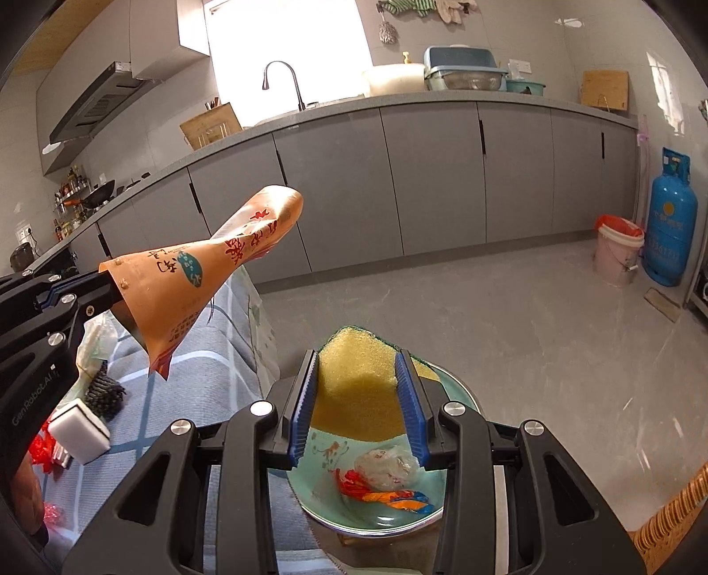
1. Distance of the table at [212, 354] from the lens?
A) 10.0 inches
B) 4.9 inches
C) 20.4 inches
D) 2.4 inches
A) 10.0 inches
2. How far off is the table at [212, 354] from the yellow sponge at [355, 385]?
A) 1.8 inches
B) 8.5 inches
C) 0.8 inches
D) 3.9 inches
B) 8.5 inches
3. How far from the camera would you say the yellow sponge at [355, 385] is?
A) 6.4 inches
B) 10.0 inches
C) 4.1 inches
C) 4.1 inches
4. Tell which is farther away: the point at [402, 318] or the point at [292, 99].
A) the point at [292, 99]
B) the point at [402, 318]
A) the point at [292, 99]
